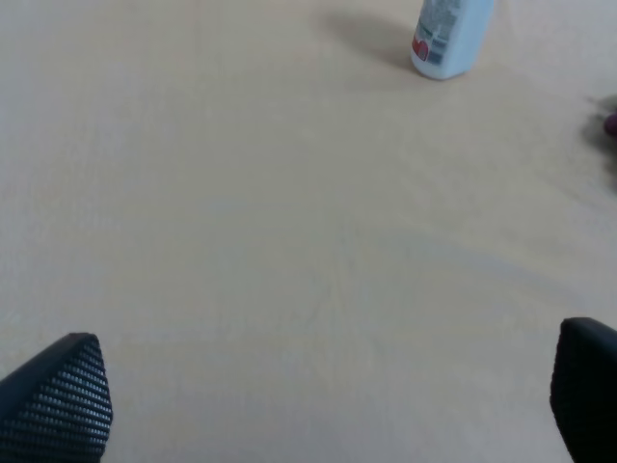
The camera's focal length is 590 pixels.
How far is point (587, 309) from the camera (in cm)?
41.3
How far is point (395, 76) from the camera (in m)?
0.53
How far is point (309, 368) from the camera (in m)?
0.37
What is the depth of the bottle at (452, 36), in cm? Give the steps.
True size ≈ 5.6 cm
Opposite edges: (417, 26), (480, 44)
Size in pixels = sqrt((480 - 417)^2 + (44 - 26)^2) = 66 px
Depth = focal length * true size / size in pixels = 590 * 5.6 / 66 = 50.1 cm
